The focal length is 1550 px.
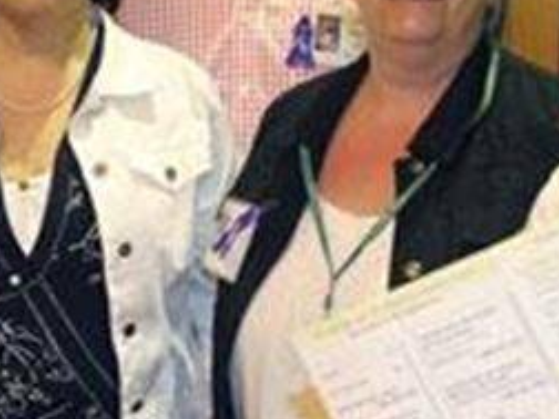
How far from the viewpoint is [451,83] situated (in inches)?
81.4

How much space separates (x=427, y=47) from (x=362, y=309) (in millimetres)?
755

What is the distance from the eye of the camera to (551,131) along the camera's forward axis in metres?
1.99

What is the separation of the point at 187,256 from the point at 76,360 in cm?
24

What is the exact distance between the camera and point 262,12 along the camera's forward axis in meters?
3.11

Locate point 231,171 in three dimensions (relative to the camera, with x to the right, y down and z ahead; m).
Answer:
(-0.08, -0.06, 2.45)

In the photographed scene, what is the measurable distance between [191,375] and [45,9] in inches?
23.5

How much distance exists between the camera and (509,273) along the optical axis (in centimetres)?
131

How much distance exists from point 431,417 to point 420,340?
0.25 ft

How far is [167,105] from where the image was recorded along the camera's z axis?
237 cm

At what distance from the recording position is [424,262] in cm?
192

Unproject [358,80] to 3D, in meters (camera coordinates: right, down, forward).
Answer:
(0.11, -0.18, 2.18)

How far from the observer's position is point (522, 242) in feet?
4.26

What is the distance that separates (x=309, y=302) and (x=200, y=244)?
0.41 meters

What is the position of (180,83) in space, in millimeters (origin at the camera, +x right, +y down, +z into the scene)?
(-155, -198, 2417)

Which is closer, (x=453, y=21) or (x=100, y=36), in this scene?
(x=453, y=21)

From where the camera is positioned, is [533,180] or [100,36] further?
[100,36]

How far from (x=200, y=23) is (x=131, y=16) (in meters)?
0.17

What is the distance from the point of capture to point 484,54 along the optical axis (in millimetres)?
2094

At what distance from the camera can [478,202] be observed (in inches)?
75.9

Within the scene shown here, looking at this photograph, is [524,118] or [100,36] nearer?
[524,118]
